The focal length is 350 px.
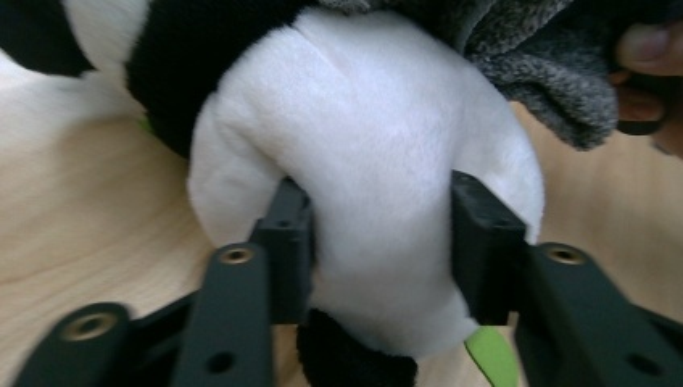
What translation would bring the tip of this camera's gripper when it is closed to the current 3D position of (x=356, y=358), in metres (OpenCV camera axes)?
(-0.004, 0.058, 0.015)

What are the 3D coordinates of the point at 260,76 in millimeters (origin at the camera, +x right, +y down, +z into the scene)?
(-23, -33, 99)

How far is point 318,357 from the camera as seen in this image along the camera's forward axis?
12.2 centimetres

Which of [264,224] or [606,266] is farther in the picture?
[606,266]

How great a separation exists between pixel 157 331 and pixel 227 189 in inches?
1.72

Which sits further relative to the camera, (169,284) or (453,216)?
(169,284)

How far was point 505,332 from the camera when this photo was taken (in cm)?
17.9

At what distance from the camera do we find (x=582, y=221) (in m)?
0.262

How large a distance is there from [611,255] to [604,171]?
0.106 meters

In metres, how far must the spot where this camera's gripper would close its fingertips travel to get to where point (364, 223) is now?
0.023

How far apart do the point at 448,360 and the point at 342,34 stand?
0.147 m

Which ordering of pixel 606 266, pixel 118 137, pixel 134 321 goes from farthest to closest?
pixel 606 266 > pixel 118 137 > pixel 134 321

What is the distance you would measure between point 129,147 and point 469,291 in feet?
0.552

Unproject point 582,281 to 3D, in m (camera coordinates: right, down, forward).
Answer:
(0.044, 0.016, 0.063)

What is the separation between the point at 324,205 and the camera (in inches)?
3.54

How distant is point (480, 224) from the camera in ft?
0.251

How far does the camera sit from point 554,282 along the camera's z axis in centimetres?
6.3

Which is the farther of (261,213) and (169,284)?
(169,284)

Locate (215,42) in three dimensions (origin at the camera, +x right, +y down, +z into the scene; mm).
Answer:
(-40, -48, 110)

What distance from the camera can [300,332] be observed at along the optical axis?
13.8 centimetres

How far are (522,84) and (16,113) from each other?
22.4 cm

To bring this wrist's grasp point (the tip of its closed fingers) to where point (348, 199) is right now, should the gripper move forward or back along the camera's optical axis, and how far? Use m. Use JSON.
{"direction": "back", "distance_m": 0.023}

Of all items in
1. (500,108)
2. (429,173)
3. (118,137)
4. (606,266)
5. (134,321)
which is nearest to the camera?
(134,321)

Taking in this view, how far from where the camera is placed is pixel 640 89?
17.3 centimetres

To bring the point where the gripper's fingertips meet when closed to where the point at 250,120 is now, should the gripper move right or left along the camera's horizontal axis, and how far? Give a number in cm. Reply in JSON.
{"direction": "left", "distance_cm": 3.3}

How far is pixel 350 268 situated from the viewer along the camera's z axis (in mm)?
93

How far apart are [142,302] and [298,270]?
9.3 centimetres
